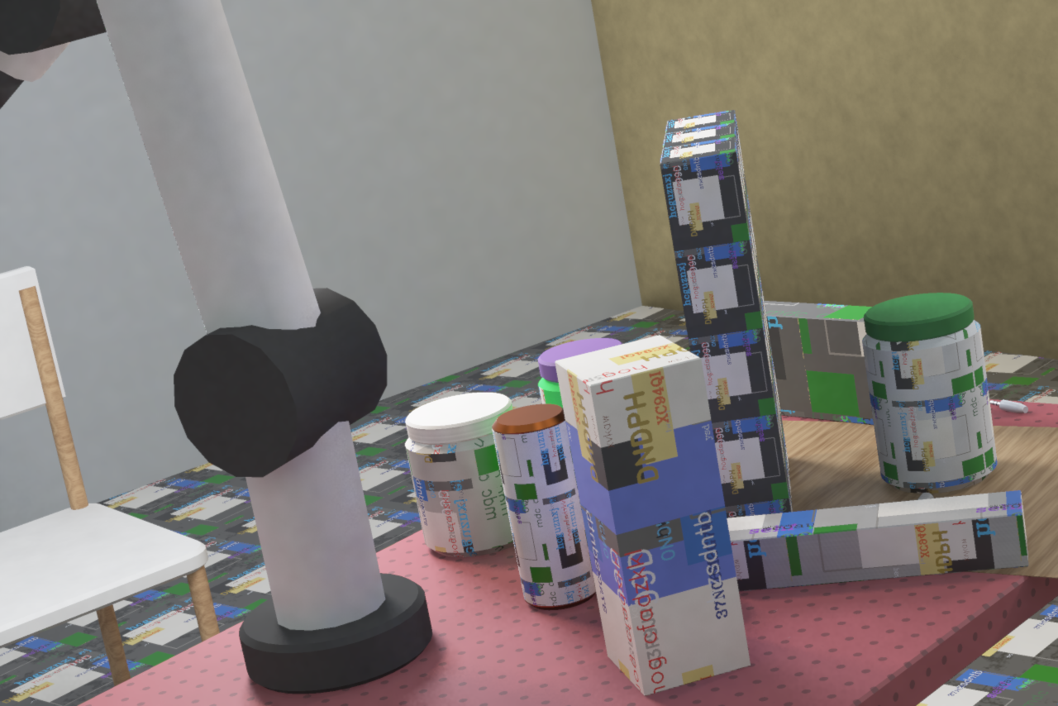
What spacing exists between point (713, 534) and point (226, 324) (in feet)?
1.104

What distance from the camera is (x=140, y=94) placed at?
1.291 metres

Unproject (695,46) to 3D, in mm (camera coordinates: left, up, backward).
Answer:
(-430, 791, -5340)

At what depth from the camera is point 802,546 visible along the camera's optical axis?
4.486 ft

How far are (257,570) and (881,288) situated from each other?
1.742 metres

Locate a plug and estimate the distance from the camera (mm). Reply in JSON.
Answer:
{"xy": [1010, 406], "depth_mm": 1644}

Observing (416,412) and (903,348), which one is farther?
(416,412)

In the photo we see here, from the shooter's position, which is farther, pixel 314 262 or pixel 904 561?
pixel 314 262

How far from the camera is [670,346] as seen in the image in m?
1.254

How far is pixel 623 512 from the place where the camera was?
122.4cm

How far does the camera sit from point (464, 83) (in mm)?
5412

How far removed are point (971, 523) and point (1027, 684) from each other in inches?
73.92

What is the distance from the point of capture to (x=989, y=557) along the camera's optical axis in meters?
1.343

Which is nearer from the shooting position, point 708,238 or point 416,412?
point 708,238

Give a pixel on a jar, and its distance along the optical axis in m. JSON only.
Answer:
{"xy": [929, 393], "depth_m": 1.475}

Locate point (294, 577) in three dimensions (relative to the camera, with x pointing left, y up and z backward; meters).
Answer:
(0.153, -0.147, -1.352)

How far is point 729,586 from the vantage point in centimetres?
125.3

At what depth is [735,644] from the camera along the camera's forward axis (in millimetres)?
1262

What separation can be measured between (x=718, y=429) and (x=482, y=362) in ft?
13.449
